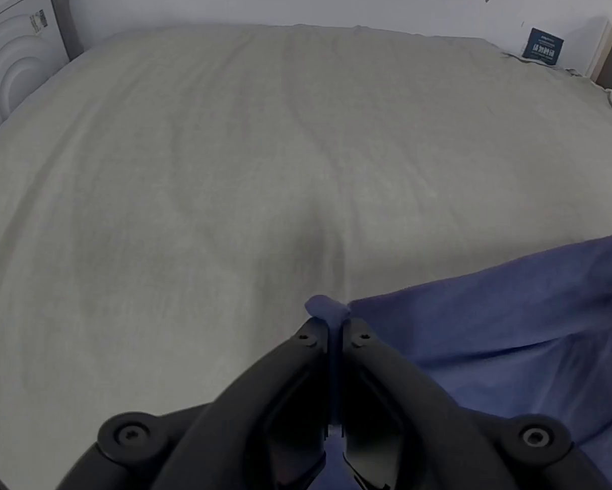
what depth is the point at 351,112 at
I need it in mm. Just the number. 392
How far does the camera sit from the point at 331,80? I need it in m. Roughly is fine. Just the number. 0.45
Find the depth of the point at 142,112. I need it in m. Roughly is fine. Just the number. 0.40
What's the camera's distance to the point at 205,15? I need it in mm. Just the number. 717
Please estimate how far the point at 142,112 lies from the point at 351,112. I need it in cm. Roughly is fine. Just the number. 35
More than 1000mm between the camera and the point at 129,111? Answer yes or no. No.
